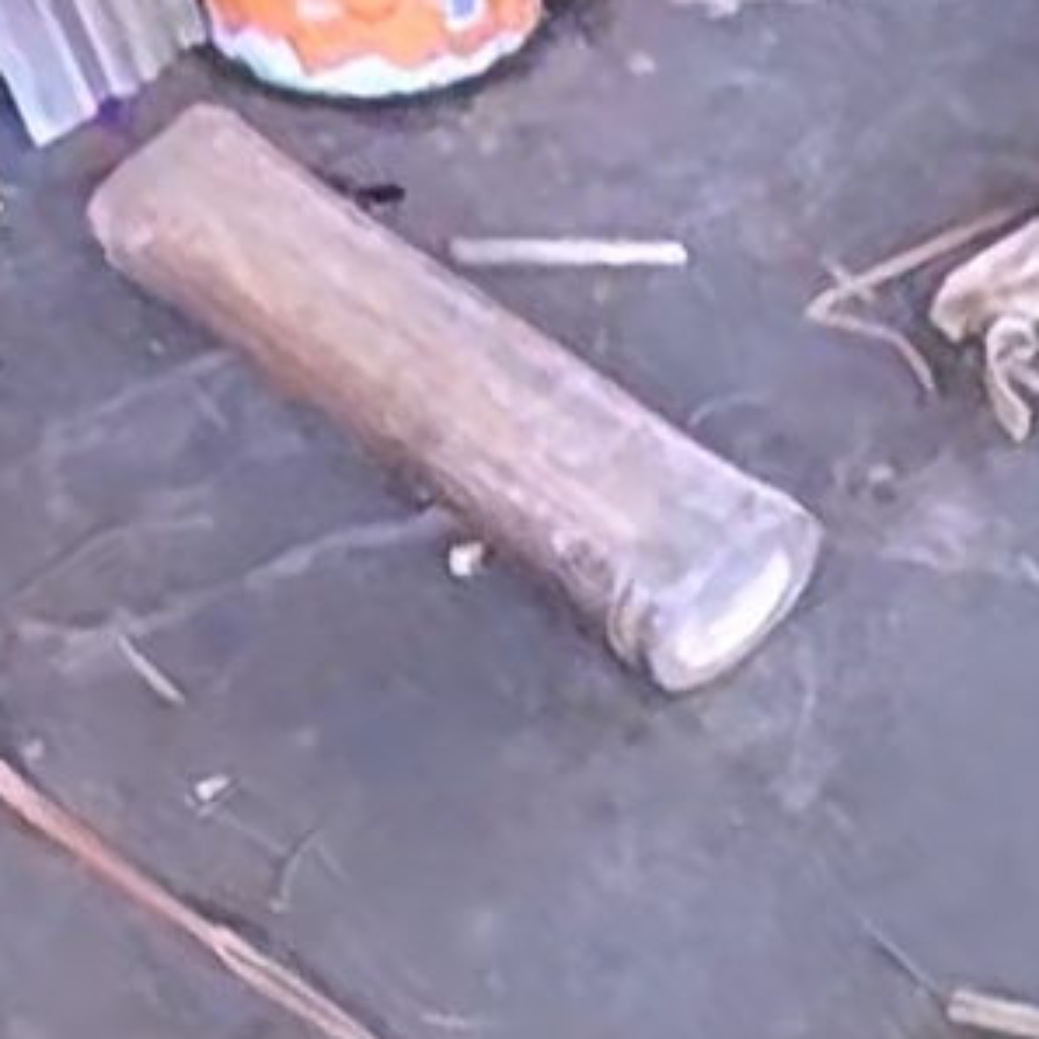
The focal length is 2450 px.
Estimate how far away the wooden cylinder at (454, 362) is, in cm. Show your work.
Opposite edges: (144, 143), (773, 629)
Physical span ≈ 27.6 cm
Span in the image = √((773 - 144)² + (629 - 143)²) = 795 px
Depth = focal length × physical span / span in the image = 2450 × 27.6 / 795 = 85.1 cm
